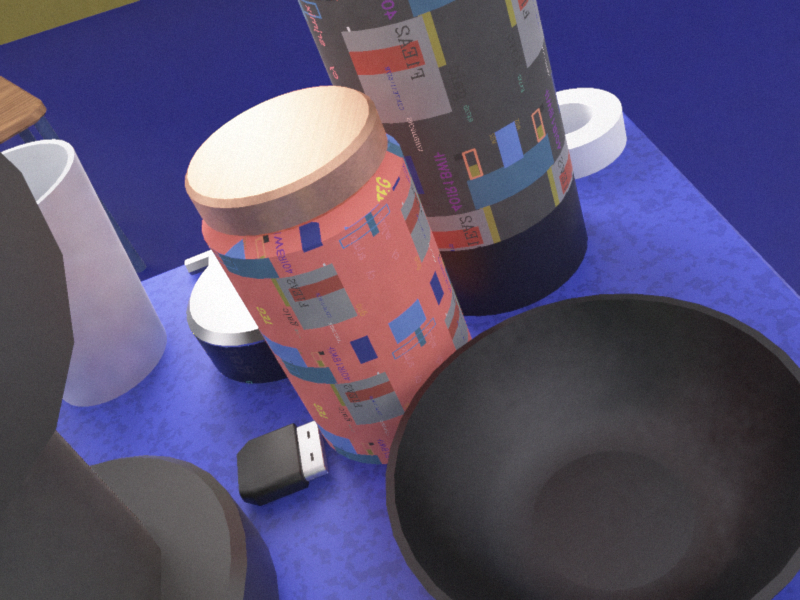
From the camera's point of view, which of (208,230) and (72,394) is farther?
(72,394)

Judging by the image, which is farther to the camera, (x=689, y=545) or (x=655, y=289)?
(x=655, y=289)

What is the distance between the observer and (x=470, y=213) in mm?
333

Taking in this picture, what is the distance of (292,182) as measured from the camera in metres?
0.24

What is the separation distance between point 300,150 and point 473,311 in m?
0.14

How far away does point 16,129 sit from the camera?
169.1 cm

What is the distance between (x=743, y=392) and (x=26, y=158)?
0.34 meters

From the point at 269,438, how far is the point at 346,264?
0.12 meters

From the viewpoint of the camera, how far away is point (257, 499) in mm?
326

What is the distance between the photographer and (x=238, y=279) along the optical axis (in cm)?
26.9

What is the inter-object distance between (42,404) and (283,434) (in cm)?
14.5

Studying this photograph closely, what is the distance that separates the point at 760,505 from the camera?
0.816 feet

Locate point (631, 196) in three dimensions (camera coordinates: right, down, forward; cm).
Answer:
(11.5, -5.1, 40.2)

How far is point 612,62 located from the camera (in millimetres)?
2001

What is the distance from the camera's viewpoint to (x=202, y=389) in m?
0.40

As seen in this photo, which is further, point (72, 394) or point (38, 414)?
point (72, 394)

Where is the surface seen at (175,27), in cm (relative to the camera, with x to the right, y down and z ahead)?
(-93.1, -113.0, 336.1)
